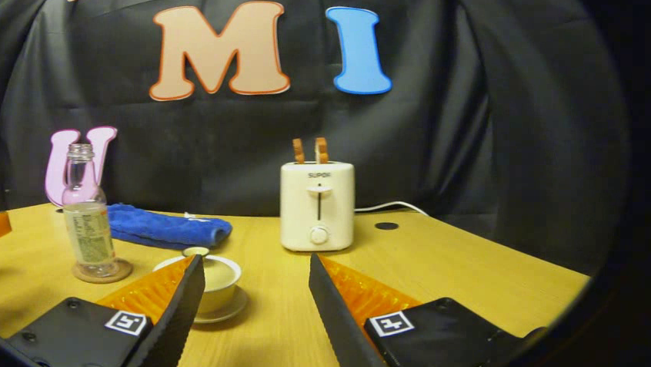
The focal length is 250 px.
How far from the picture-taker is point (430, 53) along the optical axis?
1.973ft

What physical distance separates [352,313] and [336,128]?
1.963ft

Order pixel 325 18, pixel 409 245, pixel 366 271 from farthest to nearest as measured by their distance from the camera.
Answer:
pixel 325 18 > pixel 409 245 > pixel 366 271

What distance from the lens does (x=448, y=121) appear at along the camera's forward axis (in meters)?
0.627

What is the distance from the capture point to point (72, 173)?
0.184 metres

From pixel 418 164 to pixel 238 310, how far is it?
1.962ft

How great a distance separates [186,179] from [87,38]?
0.772 m

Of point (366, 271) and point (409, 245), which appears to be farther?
point (409, 245)

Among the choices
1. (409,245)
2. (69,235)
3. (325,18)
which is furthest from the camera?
(325,18)

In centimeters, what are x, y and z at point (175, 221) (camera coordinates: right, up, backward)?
(-30.1, -10.0, -43.6)

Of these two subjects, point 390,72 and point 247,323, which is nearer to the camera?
point 247,323

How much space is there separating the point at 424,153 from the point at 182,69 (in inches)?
28.97

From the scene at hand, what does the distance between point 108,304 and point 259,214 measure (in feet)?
2.046

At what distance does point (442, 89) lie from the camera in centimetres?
62.0

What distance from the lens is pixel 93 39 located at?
0.428 metres

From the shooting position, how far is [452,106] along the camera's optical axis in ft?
2.027

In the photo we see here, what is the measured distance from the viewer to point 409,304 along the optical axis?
0.098 meters

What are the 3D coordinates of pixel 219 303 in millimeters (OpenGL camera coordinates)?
(-97, -143, -208)

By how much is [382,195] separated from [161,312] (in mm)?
652

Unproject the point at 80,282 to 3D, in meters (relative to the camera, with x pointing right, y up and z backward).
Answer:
(-0.303, -0.173, -0.178)

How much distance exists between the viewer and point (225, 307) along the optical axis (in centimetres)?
22.0

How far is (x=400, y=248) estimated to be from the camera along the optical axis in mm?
428
